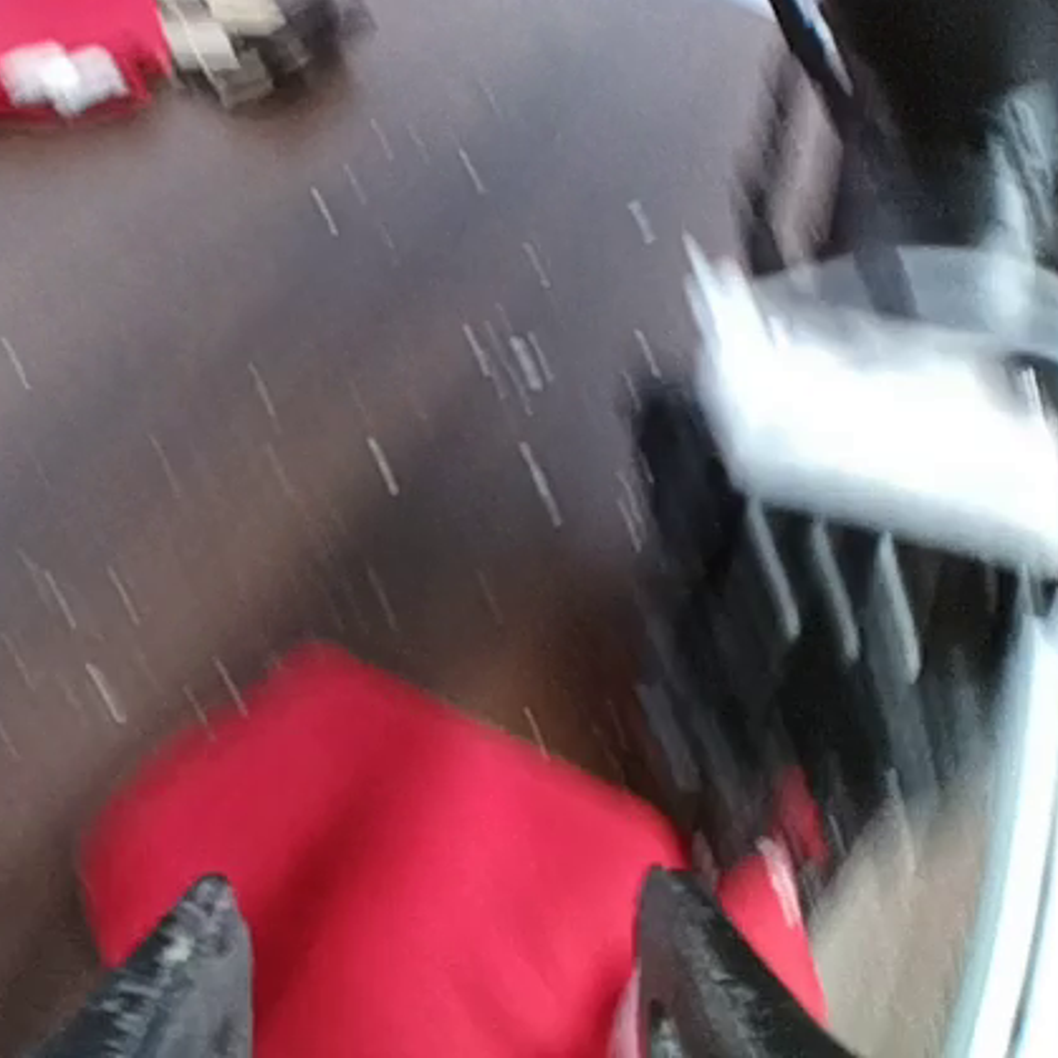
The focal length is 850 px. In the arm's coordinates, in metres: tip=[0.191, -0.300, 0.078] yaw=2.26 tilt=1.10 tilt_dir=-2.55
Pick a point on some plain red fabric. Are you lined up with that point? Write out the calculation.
Plain red fabric: pixel (435, 879)
Going straight down, the gripper lands at: (382, 952)
Error right in the image ≈ 0.009 m
Error up in the image ≈ 0.014 m
Image right, in the arm's axes = (cos(yaw), sin(yaw)) = (cos(2.26), sin(2.26)) = (-0.636, 0.772)
Image up, in the arm's axes = (-sin(yaw), cos(yaw)) = (-0.772, -0.636)
Move = error right × image right + error up × image up = 0.009 × (-0.636, 0.772) + 0.014 × (-0.772, -0.636) = (-0.017, -0.002) m
Goal = tip + move = (0.191, -0.300) + (-0.017, -0.002) = (0.174, -0.302) m
Length of the move = √((-0.017)² + (-0.002)²) = 0.017 m
Lined up (within 0.02 m)? 0.017 < 0.02, so yes
